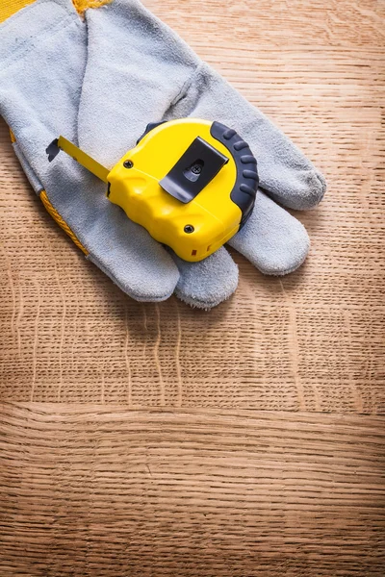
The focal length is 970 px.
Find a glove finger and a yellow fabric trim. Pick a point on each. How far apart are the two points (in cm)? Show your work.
Glove finger: at (106, 233), depth ≈ 50.3 cm
Yellow fabric trim: at (61, 221), depth ≈ 51.1 cm
Offset across the image ≈ 2.6 cm
Depth offset = 51.1 - 50.3 = 0.8 cm
Distance = √(offset across the image² + depth offset²) = √(2.6² + 0.8²) = 2.7 cm
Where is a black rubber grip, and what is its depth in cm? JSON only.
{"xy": [243, 168], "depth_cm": 49.5}
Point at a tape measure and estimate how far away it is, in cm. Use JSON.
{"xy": [180, 184], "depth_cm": 48.8}
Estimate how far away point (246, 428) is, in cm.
48.9
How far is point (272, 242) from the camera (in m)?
0.506
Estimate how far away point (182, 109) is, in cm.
53.7
